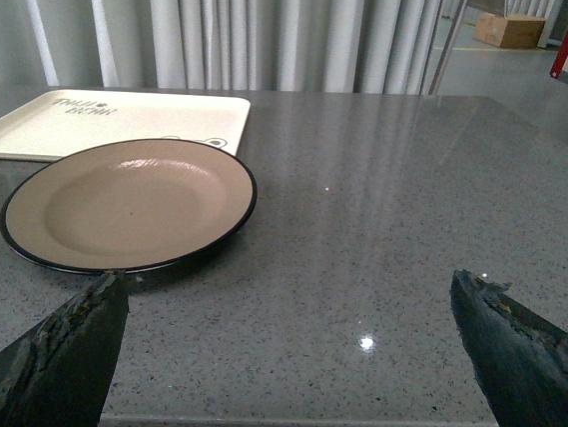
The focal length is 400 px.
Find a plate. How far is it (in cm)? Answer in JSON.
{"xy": [132, 206], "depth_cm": 39.9}
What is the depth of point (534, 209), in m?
0.436
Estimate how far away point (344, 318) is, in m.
0.299
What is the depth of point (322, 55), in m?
0.802
